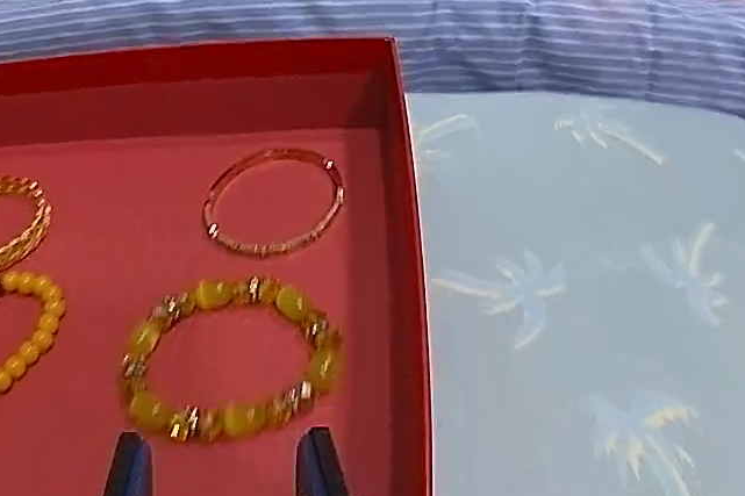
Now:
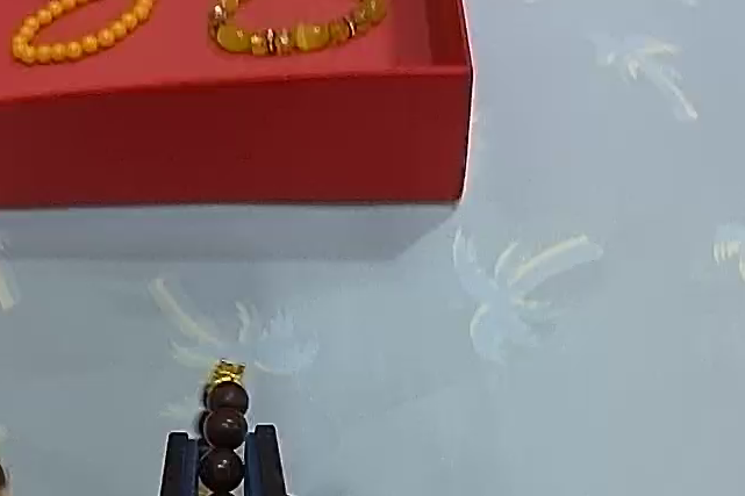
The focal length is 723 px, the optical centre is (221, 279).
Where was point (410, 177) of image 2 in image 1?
out of view
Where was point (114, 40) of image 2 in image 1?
[10, 381]
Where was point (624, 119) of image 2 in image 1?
out of view
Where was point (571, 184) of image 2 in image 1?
out of view
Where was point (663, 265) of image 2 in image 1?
out of view
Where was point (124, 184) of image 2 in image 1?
out of view
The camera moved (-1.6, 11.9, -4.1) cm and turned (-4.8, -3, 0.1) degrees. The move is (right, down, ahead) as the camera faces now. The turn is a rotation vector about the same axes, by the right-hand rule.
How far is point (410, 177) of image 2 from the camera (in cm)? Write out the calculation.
In image 1: out of view, so can't triangulate
Depth by eye ≈ 20.4 cm
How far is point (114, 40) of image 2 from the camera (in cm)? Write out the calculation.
In image 1: (10, 381)
Lens distortion: too large to triangulate
Depth by eye ≈ 29.7 cm
